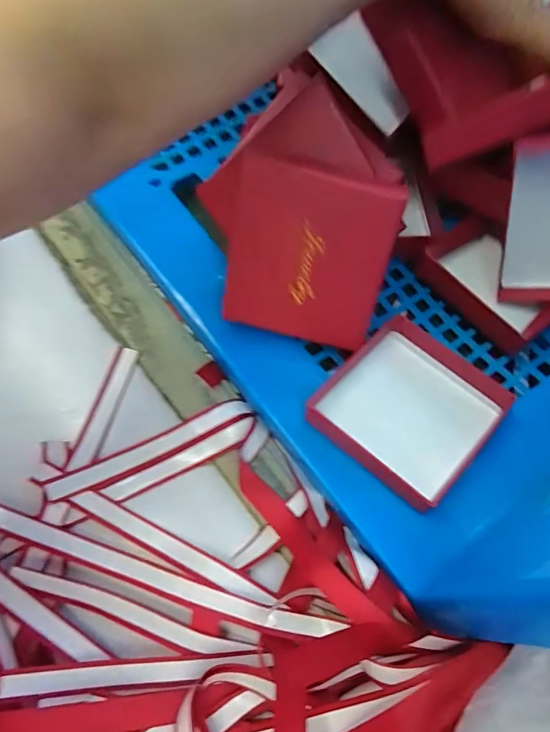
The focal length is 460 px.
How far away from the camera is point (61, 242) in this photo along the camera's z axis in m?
0.374

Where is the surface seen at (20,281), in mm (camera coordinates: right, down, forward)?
(-190, -55, 381)

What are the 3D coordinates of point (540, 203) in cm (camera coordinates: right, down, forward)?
(16.2, -9.2, 29.8)

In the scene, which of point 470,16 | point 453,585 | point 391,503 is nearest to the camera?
point 453,585

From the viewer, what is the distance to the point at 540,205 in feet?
0.979

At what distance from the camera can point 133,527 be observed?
269mm

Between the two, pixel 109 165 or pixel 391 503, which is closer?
pixel 109 165

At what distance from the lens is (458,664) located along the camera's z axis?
0.174 m

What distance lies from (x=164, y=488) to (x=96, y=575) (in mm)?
63

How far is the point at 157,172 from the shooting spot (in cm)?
38.2

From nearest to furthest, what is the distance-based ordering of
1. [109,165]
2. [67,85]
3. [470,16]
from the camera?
[67,85]
[109,165]
[470,16]

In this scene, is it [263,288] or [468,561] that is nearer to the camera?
[468,561]

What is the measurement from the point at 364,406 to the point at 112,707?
21.3cm

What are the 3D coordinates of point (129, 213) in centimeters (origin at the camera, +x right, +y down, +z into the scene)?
(-10.0, -9.9, 36.2)

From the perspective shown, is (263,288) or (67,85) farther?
(263,288)

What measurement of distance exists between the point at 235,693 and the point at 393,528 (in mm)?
124

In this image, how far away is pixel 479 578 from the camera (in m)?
0.225

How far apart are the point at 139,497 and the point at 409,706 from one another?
0.621 feet

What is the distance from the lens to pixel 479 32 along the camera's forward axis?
0.288 m

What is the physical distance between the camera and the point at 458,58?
0.988 ft

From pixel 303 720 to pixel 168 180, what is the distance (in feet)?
1.201

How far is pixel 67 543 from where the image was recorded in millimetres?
261

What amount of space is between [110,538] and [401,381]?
0.662 ft
